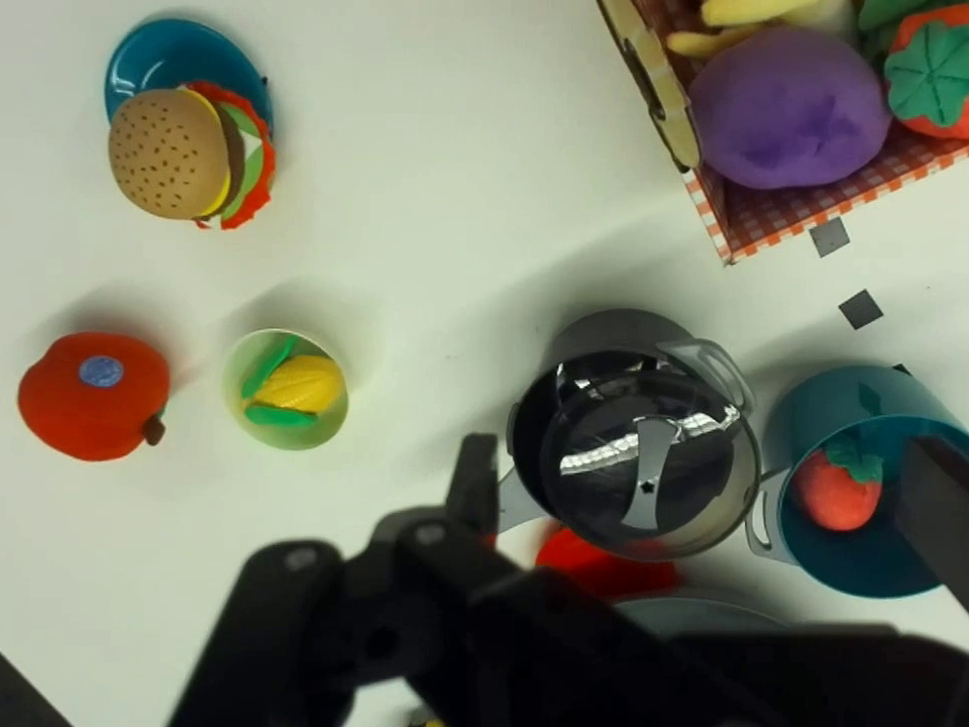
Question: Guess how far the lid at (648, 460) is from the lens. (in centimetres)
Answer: about 37.2 centimetres

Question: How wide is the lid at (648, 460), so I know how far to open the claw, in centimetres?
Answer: about 11.2 centimetres

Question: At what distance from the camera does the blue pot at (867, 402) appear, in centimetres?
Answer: about 39.1 centimetres

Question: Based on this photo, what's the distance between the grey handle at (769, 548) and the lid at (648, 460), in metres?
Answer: about 0.098 metres

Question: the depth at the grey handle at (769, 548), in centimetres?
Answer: about 41.0 centimetres

